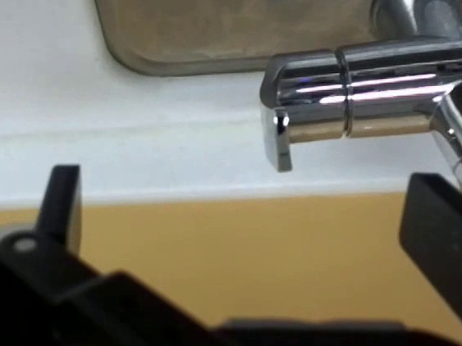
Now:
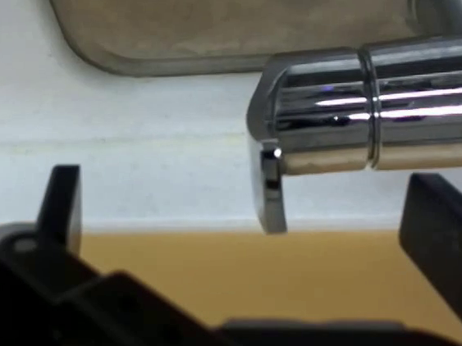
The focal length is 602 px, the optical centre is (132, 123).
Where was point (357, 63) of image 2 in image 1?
[334, 60]
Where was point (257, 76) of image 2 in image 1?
[257, 73]
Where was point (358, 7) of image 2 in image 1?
[334, 20]
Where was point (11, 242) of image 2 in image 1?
on the gripper
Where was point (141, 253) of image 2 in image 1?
[165, 220]
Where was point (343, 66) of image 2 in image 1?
[324, 62]
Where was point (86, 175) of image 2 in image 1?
[118, 158]
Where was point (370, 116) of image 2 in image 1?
[345, 98]
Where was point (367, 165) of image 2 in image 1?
[343, 134]
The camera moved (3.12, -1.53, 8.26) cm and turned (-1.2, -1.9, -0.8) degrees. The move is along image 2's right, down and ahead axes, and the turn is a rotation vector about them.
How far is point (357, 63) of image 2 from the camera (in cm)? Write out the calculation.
Same point in image 1: (334, 60)
Lens distortion: small
With the camera's turn undone = (334, 60) rotated by (1.2, 1.9, 0.8) degrees = (358, 49)
Disparity in y = 49 - 63 = -14 px
Pixels from centre = 49 - 123 = -74 px
Depth = (focal length × move down - pixels from centre × move ahead) / disparity = (602 × (-1.53) - (-74) × 8.26) / (-14) = (-921.06 - (-611.24)) / (-14) = -309.82 / (-14) = 22.1 cm
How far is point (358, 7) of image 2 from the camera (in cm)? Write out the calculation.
Same point in image 1: (334, 20)
Lens distortion: small
With the camera's turn undone = (334, 20) rotated by (1.2, 1.9, 0.8) degrees = (359, 9)
Disparity in y = 9 - 7 = 2 px, too small to triangulate
Estimated depth ≈ 27.5 cm
